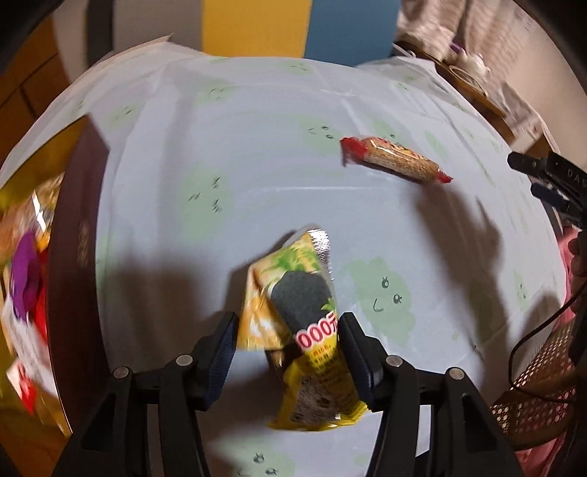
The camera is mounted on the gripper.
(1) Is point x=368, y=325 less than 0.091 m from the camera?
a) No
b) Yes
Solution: a) No
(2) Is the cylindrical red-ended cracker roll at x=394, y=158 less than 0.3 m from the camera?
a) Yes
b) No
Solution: a) Yes
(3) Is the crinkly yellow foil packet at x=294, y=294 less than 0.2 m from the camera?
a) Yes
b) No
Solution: a) Yes
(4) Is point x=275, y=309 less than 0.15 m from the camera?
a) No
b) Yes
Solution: b) Yes
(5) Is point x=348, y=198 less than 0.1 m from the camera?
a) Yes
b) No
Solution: b) No
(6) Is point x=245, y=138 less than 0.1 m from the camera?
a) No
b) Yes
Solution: a) No
